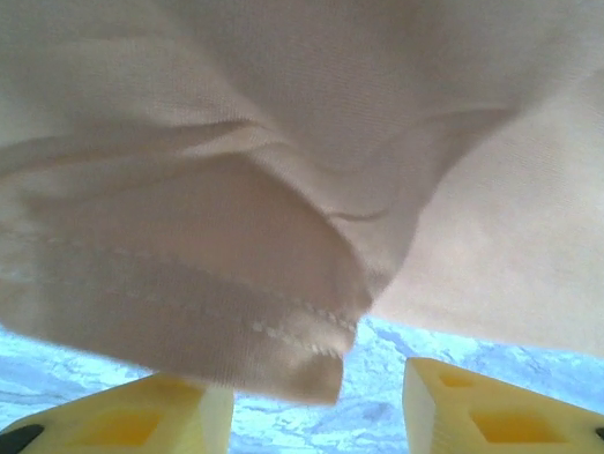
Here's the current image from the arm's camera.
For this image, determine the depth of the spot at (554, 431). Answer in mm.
63 mm
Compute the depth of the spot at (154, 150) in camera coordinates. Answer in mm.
84 mm
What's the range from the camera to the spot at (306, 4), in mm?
70 mm
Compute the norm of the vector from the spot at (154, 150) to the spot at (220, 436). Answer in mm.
54 mm
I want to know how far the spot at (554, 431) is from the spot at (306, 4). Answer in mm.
73 mm
